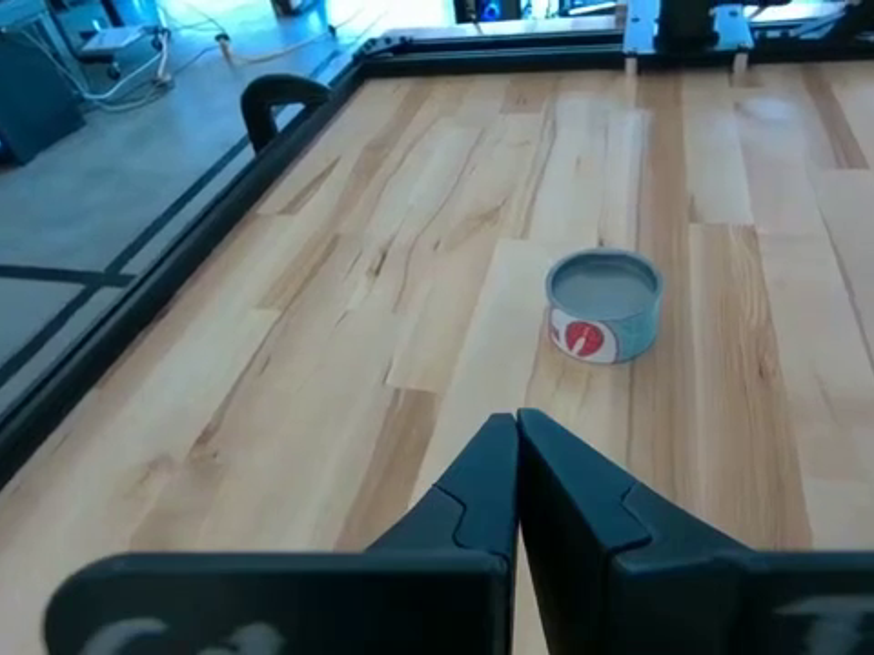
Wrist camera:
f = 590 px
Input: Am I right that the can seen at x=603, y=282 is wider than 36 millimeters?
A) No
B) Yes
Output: B
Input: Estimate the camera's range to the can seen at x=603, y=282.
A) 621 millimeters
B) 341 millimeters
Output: B
